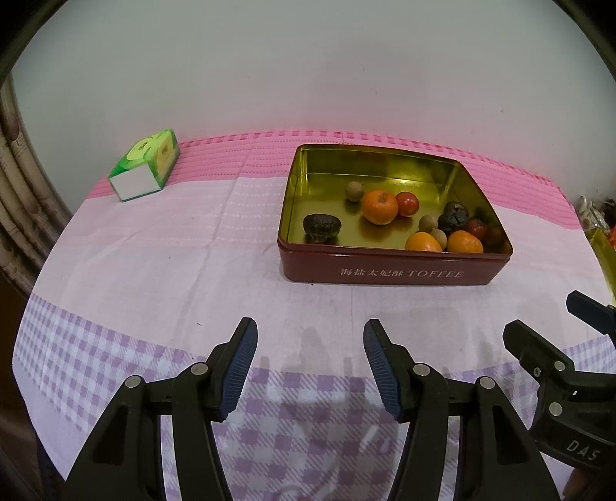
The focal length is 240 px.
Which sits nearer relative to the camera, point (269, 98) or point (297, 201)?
point (297, 201)

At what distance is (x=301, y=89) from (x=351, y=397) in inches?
17.26

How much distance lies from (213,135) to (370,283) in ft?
1.386

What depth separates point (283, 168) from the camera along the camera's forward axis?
0.324 meters

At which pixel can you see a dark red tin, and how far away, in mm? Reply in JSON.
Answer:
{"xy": [389, 272], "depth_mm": 193}

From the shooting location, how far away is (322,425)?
142mm

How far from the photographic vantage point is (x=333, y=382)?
0.532 ft

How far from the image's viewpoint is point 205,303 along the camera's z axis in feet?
0.666

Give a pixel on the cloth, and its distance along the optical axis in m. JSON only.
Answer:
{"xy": [154, 270], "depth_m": 0.226}

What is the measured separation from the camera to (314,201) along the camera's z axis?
281 mm

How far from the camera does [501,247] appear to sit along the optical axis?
187 mm

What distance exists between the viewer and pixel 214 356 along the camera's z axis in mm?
83

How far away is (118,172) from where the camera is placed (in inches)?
10.75

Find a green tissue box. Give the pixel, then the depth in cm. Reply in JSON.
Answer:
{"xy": [144, 165], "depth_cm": 27.8}

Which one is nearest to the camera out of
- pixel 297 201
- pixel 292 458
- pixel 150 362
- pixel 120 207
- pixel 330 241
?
pixel 292 458

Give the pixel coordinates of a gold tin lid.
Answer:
(606, 258)

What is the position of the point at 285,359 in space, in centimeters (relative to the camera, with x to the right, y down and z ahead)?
(-1.8, 7.7, 17.3)

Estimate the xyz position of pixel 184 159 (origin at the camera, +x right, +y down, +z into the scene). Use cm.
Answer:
(-23.4, -19.2, 37.4)

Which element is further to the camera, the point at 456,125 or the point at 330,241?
the point at 456,125

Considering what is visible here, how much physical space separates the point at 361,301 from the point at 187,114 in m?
0.473

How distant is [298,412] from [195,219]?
24.3cm
